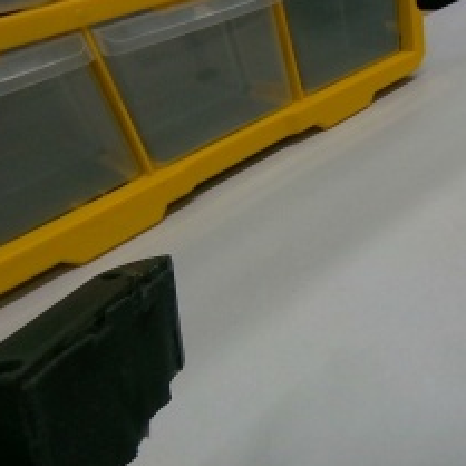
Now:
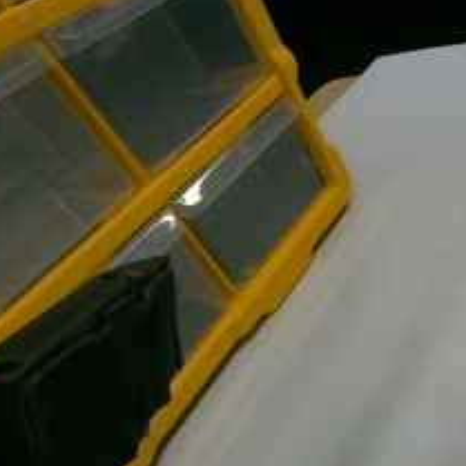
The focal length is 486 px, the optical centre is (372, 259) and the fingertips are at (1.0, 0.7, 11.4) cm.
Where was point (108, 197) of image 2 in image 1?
out of view
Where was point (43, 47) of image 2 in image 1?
out of view
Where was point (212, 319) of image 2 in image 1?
[274, 107]
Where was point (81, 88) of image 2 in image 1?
out of view
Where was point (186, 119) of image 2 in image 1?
out of view
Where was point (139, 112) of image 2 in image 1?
out of view
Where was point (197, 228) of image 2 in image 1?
[289, 9]
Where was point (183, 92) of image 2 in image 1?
out of view
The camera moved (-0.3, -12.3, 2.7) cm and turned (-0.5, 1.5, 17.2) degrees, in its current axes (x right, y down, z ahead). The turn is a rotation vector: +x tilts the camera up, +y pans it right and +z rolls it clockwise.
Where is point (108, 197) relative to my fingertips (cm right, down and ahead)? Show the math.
Match in image 1: out of view, so can't triangulate
Depth by eye: about 25.1 cm
Right of the camera: about -13.8 cm
Down from the camera: about -3.2 cm
Offset = (right, down, depth) - fingertips = (-13.8, -3.2, 25.1) - (1.0, 0.7, 11.4) = (-14.8, -3.9, 13.7) cm
Between the fingers? no
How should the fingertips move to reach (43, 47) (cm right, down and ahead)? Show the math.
Match in image 1: out of view, so can't triangulate
Depth by eye: about 21.6 cm
Right of the camera: about -14.8 cm
Down from the camera: about -9.5 cm
Offset = (right, down, depth) - fingertips = (-14.8, -9.5, 21.6) - (1.0, 0.7, 11.4) = (-15.8, -10.2, 10.2) cm
Between the fingers? no
